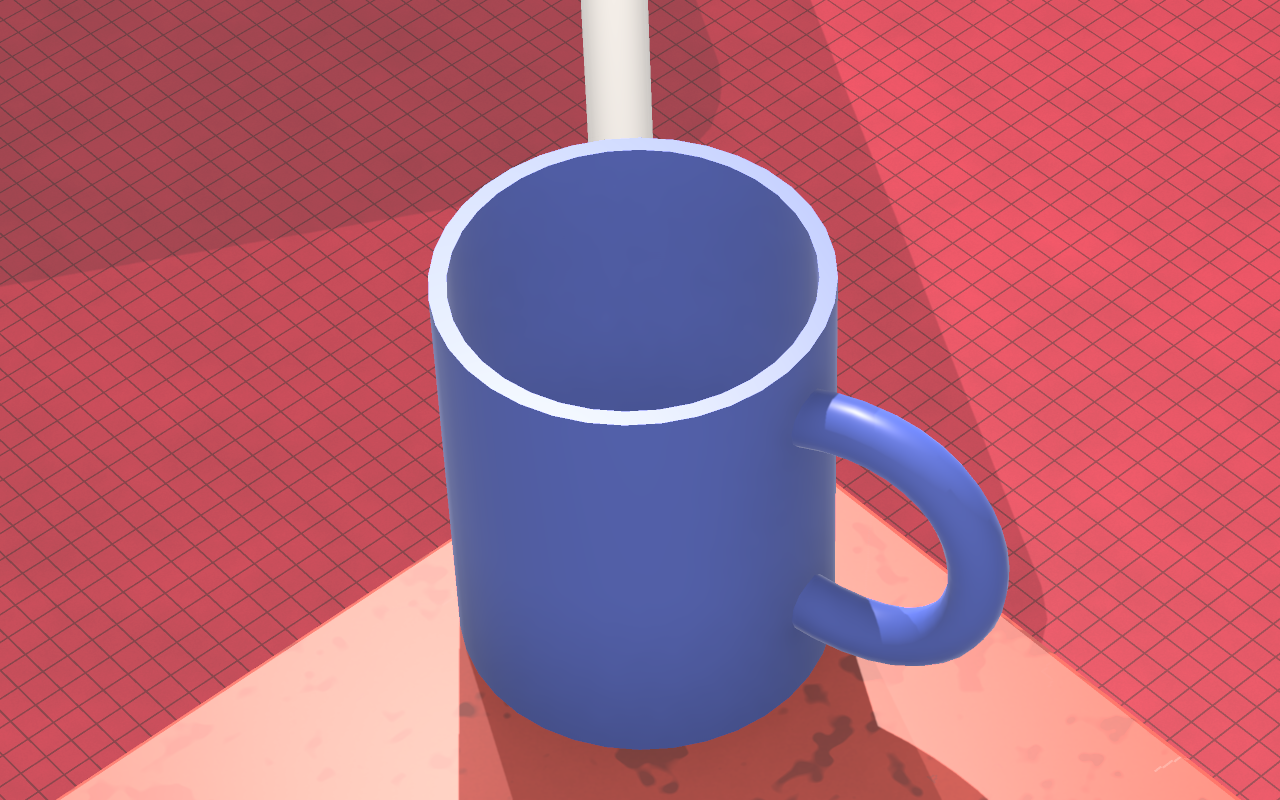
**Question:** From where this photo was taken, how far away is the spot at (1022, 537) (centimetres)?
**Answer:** about 172 centimeters

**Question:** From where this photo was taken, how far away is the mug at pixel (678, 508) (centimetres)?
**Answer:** about 62 centimeters

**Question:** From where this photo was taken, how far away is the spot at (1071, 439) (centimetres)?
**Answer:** about 177 centimeters

